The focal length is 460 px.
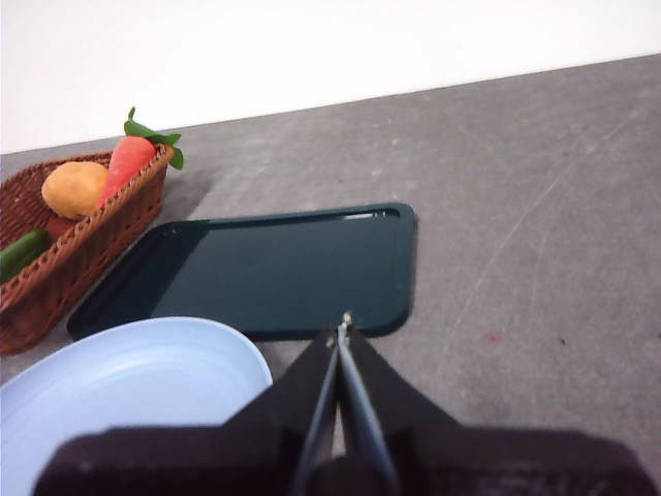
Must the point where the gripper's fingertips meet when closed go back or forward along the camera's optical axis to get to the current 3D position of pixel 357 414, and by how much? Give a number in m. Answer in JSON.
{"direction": "back", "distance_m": 0.027}

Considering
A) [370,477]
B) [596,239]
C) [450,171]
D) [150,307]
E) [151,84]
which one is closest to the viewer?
[370,477]

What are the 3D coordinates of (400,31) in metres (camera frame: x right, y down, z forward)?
(0.087, -0.306, 0.664)

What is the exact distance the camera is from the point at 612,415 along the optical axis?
0.22 m

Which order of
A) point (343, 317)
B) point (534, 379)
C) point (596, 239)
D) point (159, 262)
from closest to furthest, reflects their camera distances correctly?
point (534, 379)
point (343, 317)
point (596, 239)
point (159, 262)

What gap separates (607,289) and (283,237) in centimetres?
25.1

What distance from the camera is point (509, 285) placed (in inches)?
12.24

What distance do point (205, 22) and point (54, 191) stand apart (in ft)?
1.19

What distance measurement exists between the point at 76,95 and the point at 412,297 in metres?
0.73

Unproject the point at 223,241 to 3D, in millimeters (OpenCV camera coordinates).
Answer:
(-106, -5, 429)

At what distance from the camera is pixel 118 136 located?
810 millimetres

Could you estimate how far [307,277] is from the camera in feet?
1.17

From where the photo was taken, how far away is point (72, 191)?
18.62 inches

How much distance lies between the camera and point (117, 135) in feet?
2.66

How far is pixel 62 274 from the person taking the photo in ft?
1.18

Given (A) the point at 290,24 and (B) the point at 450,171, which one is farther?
(A) the point at 290,24

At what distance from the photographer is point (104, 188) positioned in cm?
46.0

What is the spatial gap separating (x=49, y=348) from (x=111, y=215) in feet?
0.38

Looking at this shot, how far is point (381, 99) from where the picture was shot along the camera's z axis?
699 mm

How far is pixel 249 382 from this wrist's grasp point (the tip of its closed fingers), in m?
0.16

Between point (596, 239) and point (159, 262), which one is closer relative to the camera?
point (596, 239)

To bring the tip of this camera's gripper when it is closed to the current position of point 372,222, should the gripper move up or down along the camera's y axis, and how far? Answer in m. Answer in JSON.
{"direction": "up", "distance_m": 0.050}

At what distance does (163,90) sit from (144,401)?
1.986 ft

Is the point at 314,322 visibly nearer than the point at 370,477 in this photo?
No

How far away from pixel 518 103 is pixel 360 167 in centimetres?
22.5

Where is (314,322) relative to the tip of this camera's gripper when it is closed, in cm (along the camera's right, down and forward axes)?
(-1.7, 2.2, 18.8)

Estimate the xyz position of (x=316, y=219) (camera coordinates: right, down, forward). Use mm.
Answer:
(-21, -25, 431)
